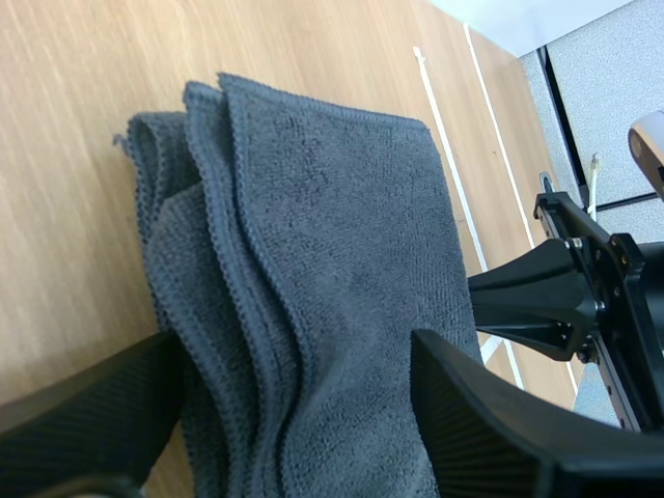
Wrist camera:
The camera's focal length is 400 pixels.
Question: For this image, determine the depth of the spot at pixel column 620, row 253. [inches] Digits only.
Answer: 7.6

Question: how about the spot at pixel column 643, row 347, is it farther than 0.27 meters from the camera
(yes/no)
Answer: no

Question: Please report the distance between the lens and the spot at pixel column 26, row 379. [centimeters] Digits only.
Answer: 9.2

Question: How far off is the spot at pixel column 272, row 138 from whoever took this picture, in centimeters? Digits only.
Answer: 12.1

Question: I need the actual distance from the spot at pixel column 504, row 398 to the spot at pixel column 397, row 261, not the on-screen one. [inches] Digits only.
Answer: 3.7

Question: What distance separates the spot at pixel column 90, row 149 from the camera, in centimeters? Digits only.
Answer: 11.3

